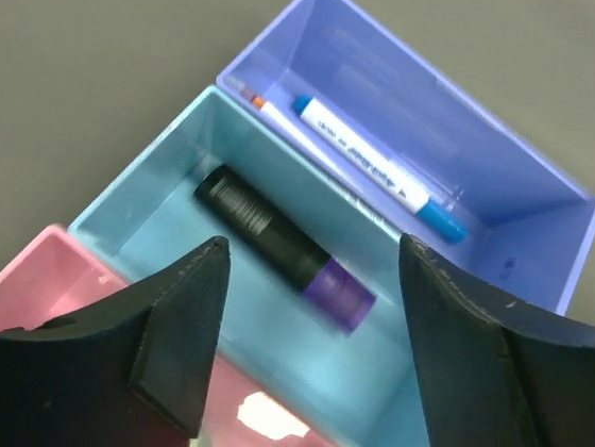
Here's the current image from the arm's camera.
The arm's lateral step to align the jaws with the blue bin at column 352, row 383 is 0.021 meters to the right.
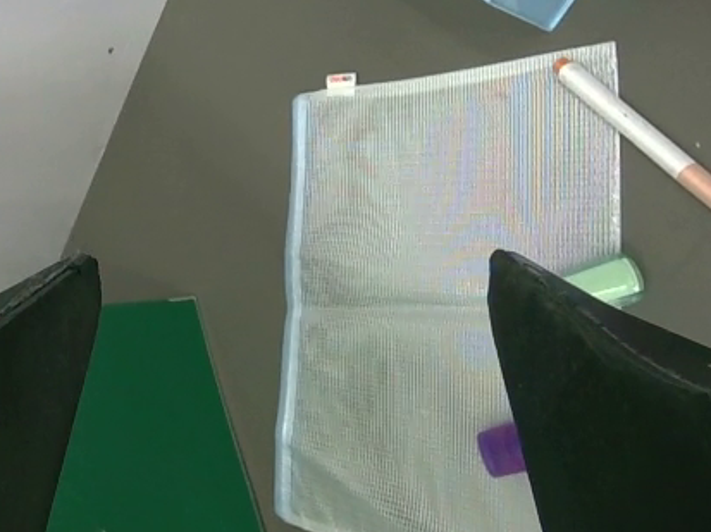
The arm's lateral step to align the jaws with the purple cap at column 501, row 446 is 0.121 meters to the right.
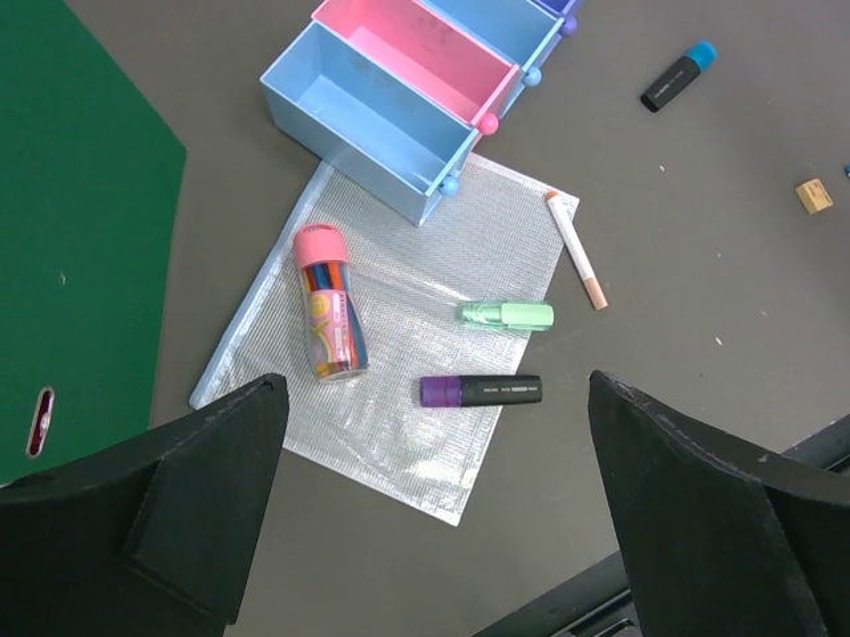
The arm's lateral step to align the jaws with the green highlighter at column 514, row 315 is 0.071 meters to the right.
